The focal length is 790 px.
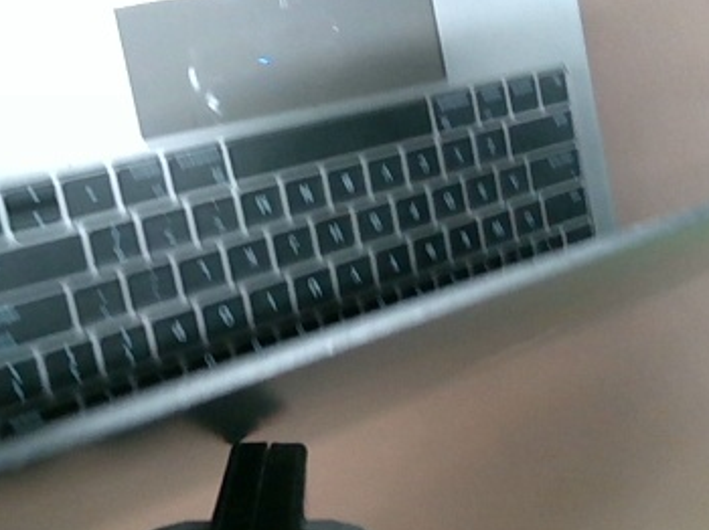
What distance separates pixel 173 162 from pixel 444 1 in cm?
13.7

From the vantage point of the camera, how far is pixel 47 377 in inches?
10.09

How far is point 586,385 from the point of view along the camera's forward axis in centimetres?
39.8

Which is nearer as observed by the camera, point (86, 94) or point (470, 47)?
point (86, 94)

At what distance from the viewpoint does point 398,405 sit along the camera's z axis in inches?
13.19

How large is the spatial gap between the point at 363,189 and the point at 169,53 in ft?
0.30

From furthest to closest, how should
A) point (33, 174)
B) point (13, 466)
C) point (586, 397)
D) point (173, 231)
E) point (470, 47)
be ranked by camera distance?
point (586, 397) → point (470, 47) → point (173, 231) → point (33, 174) → point (13, 466)

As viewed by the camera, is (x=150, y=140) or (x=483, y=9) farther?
(x=483, y=9)

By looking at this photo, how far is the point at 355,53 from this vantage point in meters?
0.30

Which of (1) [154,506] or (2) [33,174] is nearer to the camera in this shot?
(2) [33,174]

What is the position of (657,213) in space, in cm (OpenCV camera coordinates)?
(15.5, -2.7, 41.0)

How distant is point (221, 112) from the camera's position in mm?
277

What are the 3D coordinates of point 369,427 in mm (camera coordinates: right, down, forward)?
(6, 66, 328)

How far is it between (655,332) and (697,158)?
9.6cm

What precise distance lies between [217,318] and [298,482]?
144mm

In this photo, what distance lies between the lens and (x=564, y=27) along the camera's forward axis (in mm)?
359

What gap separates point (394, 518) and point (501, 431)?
0.07 metres

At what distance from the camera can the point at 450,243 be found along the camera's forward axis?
0.34 metres

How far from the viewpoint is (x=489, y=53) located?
337 mm

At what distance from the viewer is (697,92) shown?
1.372 feet

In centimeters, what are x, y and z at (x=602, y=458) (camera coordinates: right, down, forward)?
(12.4, 9.6, 40.9)

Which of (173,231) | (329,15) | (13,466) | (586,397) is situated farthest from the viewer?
(586,397)

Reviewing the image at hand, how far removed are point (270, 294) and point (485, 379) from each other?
0.386 ft
